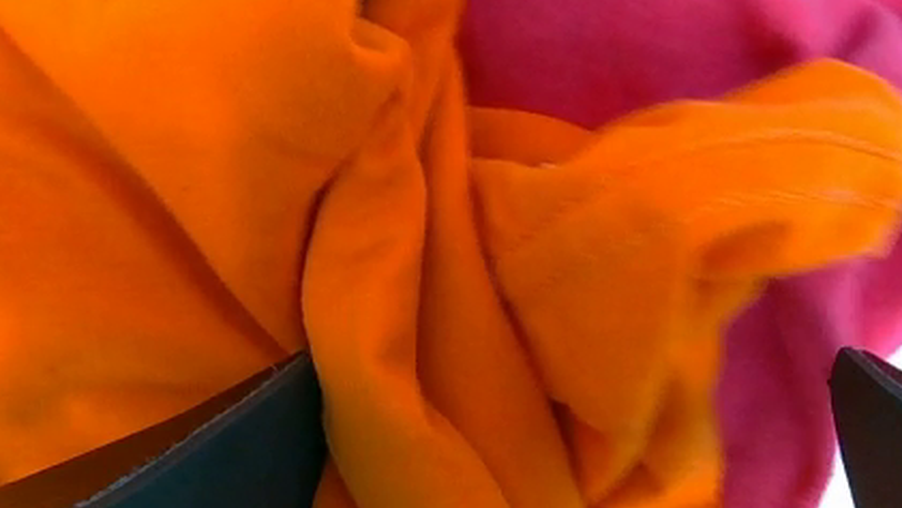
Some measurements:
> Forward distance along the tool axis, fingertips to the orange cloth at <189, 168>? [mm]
10 mm.
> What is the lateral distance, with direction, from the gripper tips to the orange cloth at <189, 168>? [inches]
2.2 in to the left.
